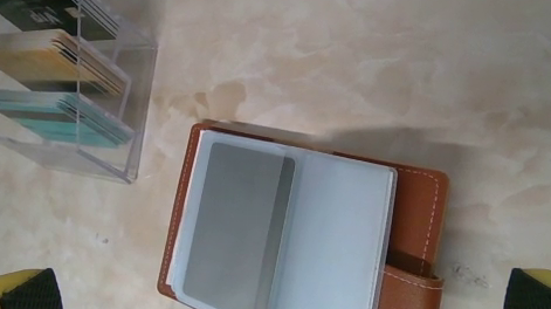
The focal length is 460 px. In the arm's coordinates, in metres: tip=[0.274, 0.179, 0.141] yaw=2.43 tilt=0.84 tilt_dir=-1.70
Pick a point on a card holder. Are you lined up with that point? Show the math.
Card holder: at (415, 219)
Where the gripper would land if lowered straight down: (427, 255)
Error right in the image ≈ -0.003 m
Error up in the image ≈ 0.014 m
Image right, in the arm's axes = (cos(yaw), sin(yaw)) = (cos(2.43), sin(2.43)) = (-0.757, 0.653)
Image up, in the arm's axes = (-sin(yaw), cos(yaw)) = (-0.653, -0.757)
Move = error right × image right + error up × image up = -0.003 × (-0.757, 0.653) + 0.014 × (-0.653, -0.757) = (-0.007, -0.013) m
Goal = tip + move = (0.274, 0.179) + (-0.007, -0.013) = (0.267, 0.166) m
Distance to move = √((-0.007)² + (-0.013)²) = 0.015 m
Lined up (within 0.02 m)? 0.015 < 0.02, so yes
